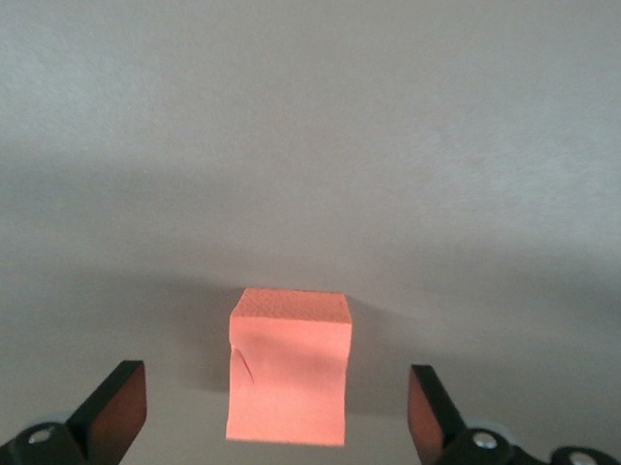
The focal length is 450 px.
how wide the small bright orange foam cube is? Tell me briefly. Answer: Somewhere near 5.6 cm.
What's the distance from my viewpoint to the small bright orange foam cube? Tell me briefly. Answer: Close to 21.3 cm.
